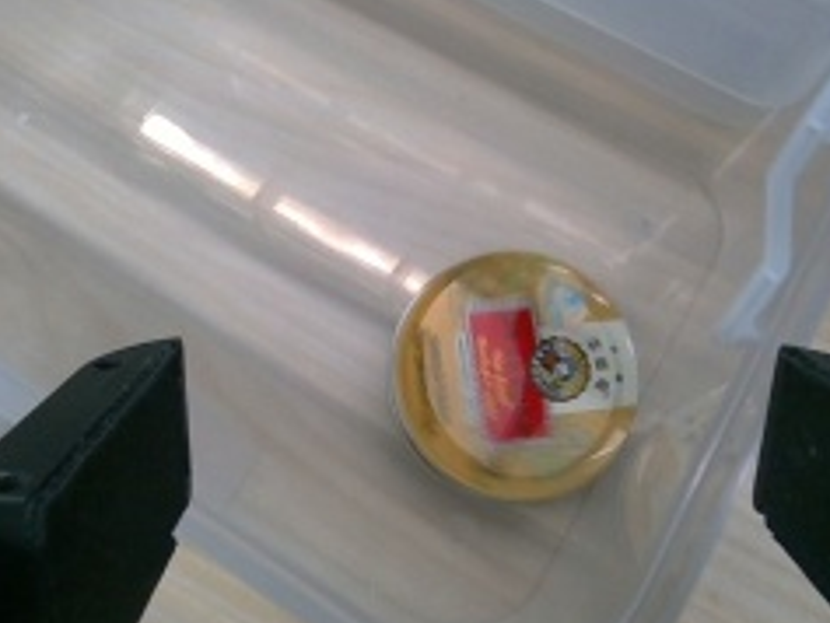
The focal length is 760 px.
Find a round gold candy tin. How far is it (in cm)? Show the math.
Pixel: (516, 358)
Endpoints: (514, 253), (514, 498)
Size in pixels = 498 - 253 = 245 px
True size ≈ 7.1 cm
Depth = focal length * true size / size in pixels = 760 * 7.1 / 245 = 22.0 cm
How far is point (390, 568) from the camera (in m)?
0.224
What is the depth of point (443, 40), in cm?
28.4
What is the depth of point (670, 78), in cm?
27.8
